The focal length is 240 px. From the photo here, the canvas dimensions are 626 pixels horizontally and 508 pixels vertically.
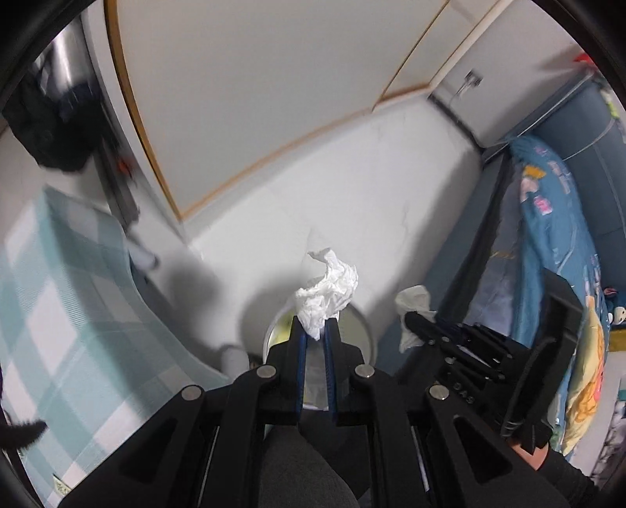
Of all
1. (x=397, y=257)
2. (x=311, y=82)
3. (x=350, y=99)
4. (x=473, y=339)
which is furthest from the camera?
(x=397, y=257)

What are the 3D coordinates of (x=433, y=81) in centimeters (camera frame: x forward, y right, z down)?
(94.1, 69.1, -105.8)

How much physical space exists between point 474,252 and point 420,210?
33.8cm

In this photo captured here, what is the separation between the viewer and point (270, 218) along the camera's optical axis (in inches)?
25.61

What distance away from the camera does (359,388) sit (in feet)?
0.241

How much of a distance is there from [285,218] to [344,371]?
612 millimetres

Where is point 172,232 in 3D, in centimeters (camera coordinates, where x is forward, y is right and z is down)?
(56.5, -37.4, -9.2)

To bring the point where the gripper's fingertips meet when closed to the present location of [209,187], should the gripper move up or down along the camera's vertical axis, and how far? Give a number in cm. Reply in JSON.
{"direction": "up", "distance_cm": 20.1}

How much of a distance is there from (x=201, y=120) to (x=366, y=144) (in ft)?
2.343

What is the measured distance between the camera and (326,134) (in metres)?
0.680

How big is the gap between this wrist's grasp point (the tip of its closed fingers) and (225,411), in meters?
0.078

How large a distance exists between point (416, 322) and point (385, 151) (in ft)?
2.808

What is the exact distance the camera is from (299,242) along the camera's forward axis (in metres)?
0.657

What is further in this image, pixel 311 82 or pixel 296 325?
pixel 311 82

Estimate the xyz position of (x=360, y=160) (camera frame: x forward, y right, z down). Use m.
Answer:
(0.800, 0.175, -0.385)

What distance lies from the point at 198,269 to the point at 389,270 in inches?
21.35

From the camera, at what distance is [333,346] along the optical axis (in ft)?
0.314

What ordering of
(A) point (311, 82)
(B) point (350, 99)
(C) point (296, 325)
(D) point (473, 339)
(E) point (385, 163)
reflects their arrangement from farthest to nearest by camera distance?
(E) point (385, 163), (B) point (350, 99), (A) point (311, 82), (D) point (473, 339), (C) point (296, 325)

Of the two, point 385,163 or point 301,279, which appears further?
point 385,163

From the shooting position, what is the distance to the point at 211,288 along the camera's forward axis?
0.564 m

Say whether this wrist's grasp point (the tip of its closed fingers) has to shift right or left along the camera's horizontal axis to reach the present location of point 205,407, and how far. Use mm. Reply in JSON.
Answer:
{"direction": "left", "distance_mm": 34}

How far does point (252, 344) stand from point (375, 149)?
81.1 centimetres

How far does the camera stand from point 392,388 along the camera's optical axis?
0.069 metres

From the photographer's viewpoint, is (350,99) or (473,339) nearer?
(473,339)

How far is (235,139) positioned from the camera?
0.386 metres

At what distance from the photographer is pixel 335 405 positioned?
0.068 metres

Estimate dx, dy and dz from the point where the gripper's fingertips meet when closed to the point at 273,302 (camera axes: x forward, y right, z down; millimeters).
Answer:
(469, -98, 55)
